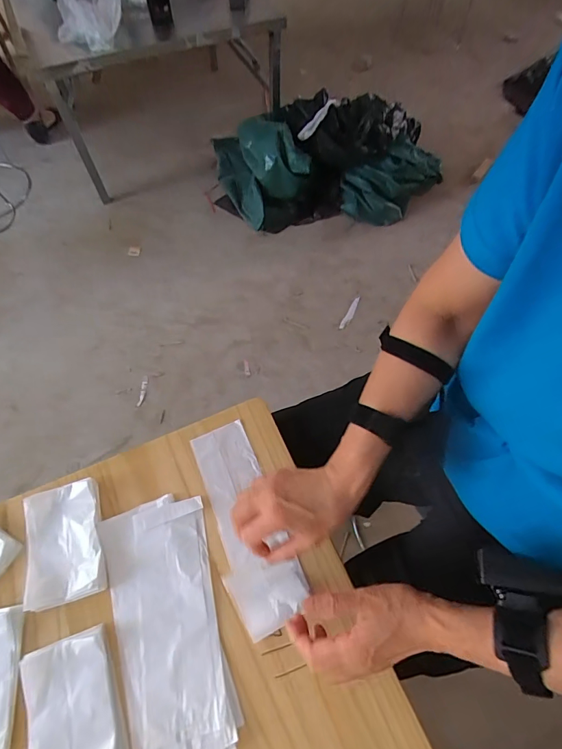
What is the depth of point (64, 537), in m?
0.477
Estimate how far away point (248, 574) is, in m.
0.487
